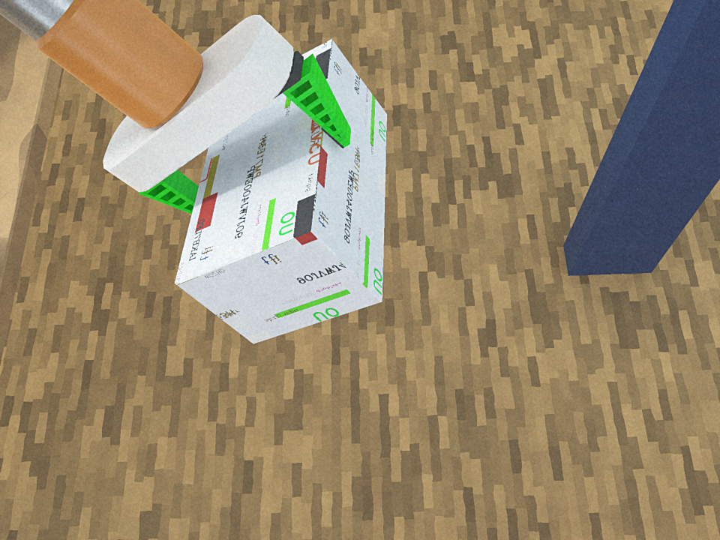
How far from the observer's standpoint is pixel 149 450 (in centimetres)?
153.5

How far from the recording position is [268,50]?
35.5 centimetres

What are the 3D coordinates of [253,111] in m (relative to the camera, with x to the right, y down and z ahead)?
(-0.053, -0.080, 0.365)

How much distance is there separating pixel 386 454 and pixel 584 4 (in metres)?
1.382

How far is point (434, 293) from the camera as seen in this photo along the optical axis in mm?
1671

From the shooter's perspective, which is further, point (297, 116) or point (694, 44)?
point (694, 44)

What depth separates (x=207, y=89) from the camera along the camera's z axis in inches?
14.15

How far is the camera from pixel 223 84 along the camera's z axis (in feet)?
1.157

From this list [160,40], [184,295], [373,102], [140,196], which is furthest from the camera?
[140,196]

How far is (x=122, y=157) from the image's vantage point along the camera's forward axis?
39.5 cm

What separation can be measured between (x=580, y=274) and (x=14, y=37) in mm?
1267

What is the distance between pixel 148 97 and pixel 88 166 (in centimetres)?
162.7

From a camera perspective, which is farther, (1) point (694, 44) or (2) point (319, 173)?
(1) point (694, 44)

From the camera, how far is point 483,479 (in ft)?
4.864

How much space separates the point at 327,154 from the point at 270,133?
5.1cm

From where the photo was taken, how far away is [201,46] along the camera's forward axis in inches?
80.00

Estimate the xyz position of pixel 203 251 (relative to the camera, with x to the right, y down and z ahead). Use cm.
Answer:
(-8.4, -1.0, 39.2)
